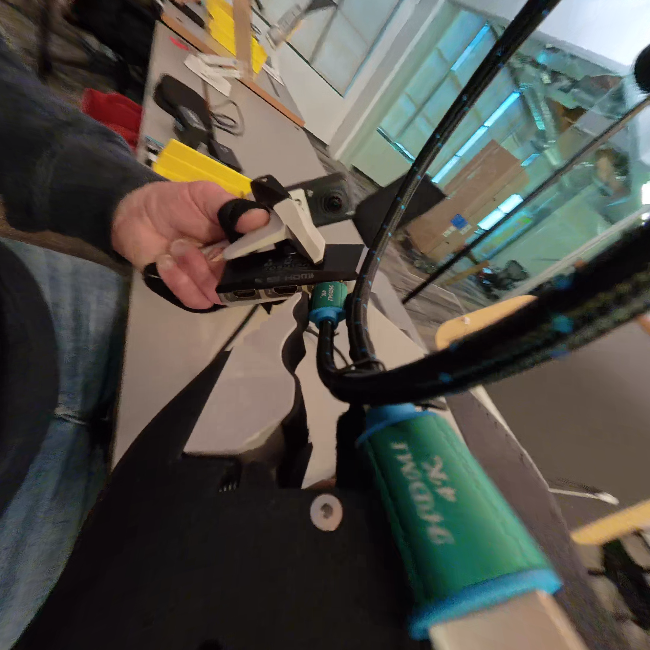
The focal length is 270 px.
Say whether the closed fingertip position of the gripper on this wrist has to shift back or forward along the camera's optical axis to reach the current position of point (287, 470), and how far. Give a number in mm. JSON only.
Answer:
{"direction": "forward", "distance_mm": 127}

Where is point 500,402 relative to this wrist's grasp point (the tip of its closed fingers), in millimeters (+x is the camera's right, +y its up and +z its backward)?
(272, -135, -272)

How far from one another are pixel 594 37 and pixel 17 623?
4.383 m

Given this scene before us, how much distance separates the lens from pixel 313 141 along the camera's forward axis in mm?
4781

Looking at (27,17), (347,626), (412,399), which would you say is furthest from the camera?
(27,17)

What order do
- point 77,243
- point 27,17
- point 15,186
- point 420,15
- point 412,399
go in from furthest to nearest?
point 420,15, point 27,17, point 77,243, point 15,186, point 412,399

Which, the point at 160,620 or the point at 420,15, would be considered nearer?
the point at 160,620

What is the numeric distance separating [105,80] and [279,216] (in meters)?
2.734

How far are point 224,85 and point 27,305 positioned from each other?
137.5 cm

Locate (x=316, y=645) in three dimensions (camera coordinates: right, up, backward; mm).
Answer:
(-1, -43, -36)

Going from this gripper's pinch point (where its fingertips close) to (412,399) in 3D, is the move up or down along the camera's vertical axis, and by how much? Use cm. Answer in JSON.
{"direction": "down", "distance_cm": 3.1}

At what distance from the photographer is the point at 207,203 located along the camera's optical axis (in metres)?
0.202

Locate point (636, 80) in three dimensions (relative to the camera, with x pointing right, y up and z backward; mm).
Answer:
(1557, 1221, -1361)

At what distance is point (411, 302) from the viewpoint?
3.064 metres

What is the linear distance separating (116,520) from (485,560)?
6.6 centimetres

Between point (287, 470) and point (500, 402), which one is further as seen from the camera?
point (500, 402)

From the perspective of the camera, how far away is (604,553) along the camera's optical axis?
4.718ft

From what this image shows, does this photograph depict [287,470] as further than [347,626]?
Yes

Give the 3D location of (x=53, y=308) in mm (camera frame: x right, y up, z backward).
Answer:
(-298, 18, -300)

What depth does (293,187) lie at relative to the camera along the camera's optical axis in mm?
267

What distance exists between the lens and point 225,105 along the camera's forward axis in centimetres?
105.1

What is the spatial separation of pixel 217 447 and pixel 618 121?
225.3 cm

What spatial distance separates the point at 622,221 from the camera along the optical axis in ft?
10.463

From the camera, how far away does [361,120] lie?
457.8 cm

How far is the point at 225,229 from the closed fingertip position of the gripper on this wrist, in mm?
95

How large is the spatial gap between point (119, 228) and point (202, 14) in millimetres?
2215

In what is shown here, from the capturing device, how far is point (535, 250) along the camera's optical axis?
13.711 ft
